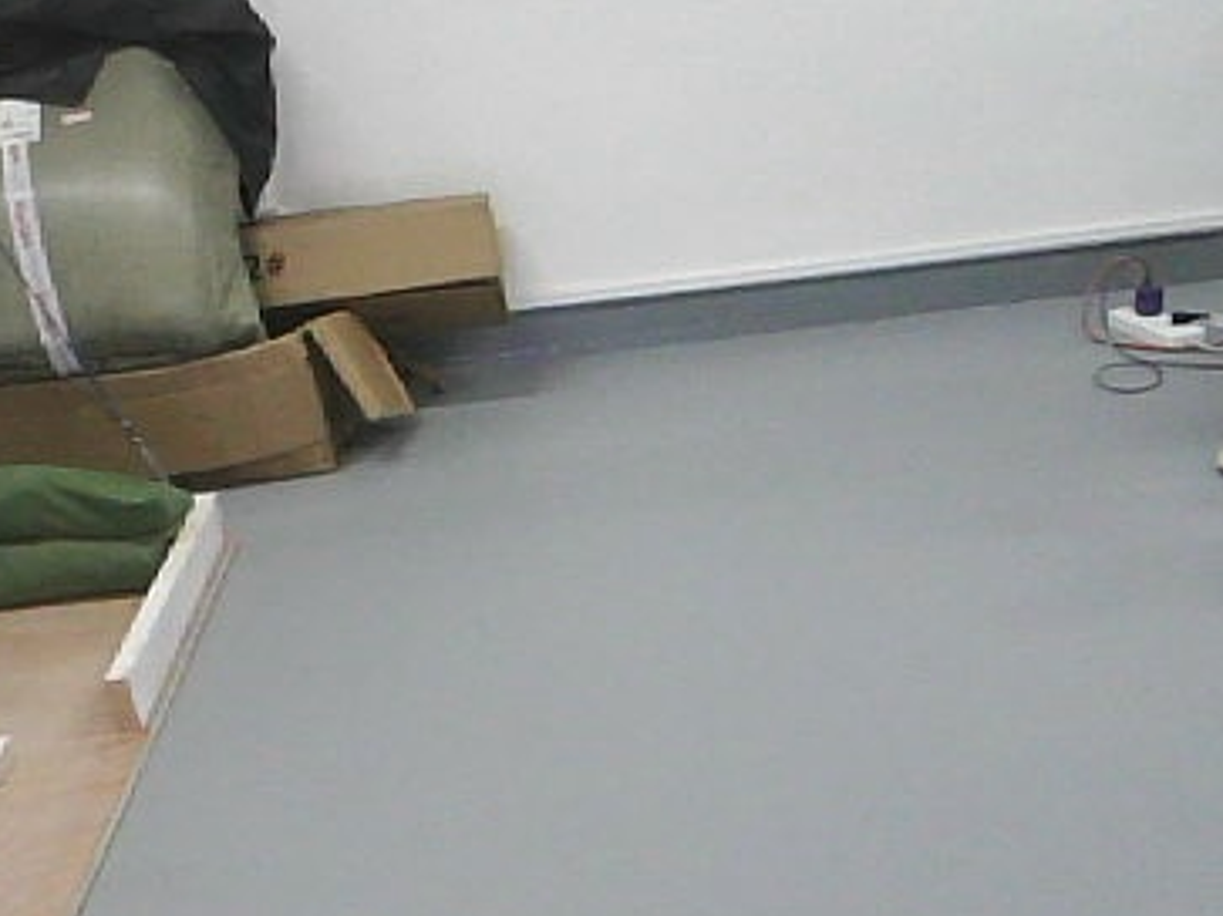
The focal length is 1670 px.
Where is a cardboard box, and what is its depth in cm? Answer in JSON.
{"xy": [412, 267], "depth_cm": 306.9}
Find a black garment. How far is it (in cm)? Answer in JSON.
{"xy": [32, 8], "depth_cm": 285.4}
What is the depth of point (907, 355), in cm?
318.7
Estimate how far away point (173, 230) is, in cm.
280.8
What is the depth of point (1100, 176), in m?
3.29
